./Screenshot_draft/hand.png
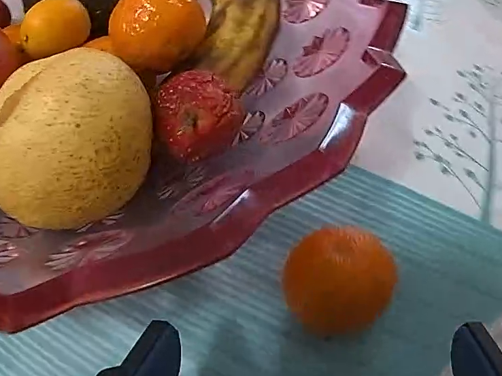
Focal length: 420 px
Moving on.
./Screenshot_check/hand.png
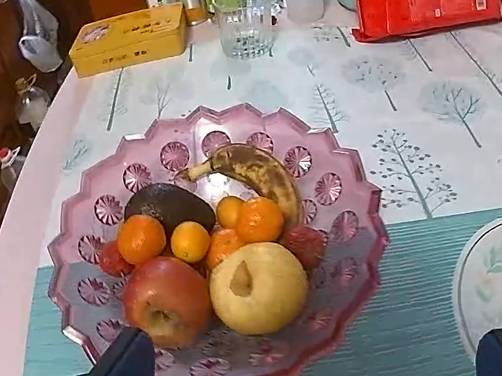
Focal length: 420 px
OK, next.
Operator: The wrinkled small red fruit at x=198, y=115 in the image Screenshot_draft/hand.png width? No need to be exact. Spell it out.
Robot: three centimetres
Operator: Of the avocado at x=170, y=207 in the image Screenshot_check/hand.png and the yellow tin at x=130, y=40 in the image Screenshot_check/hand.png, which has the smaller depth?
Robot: the avocado
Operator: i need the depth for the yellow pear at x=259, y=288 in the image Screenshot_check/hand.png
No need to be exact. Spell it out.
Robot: twenty-eight centimetres
